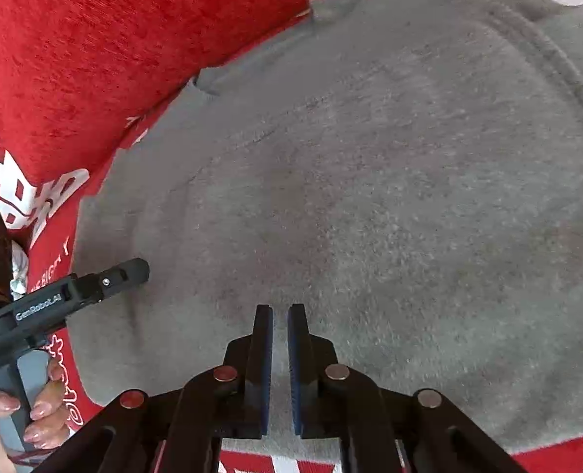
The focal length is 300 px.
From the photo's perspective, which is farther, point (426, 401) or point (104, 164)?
point (104, 164)

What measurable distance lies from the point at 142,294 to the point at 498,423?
22.5 cm

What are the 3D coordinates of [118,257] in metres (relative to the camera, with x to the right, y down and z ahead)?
(-0.141, 0.018, 0.219)

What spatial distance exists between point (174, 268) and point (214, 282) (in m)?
0.04

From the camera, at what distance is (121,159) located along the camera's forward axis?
25.4 centimetres

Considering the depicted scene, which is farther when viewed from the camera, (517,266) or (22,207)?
(22,207)

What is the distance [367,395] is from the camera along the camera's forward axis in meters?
0.07

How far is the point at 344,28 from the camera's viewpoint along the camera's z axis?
0.532 feet

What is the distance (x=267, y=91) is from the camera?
0.19 m

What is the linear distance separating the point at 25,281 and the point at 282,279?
0.72 metres

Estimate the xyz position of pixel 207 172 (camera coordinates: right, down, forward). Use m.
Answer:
(-0.057, -0.044, 0.197)

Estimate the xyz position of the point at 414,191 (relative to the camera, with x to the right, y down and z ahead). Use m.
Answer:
(0.055, -0.020, 0.127)

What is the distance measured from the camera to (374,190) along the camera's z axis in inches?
5.34

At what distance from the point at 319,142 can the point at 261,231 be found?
57mm

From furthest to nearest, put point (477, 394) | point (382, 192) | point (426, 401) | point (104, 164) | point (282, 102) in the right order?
point (104, 164), point (282, 102), point (382, 192), point (477, 394), point (426, 401)

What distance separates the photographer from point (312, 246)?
5.58 inches

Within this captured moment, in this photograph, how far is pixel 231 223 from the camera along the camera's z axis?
0.17 metres

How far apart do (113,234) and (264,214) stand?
0.15 meters

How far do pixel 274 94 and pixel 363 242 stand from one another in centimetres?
11.6

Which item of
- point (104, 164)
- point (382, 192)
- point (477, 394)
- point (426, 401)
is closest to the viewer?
point (426, 401)

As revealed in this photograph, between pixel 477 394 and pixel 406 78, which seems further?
pixel 406 78

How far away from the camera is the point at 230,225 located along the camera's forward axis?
17.2cm

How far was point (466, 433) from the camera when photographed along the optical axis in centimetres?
5.3
